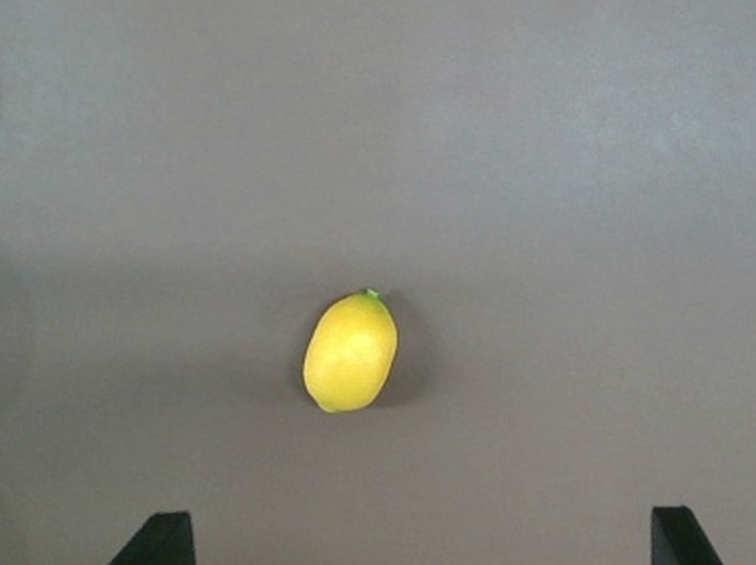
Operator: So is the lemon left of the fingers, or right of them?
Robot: Left.
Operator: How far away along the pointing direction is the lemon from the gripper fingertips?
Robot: Approximately 37.3 cm.
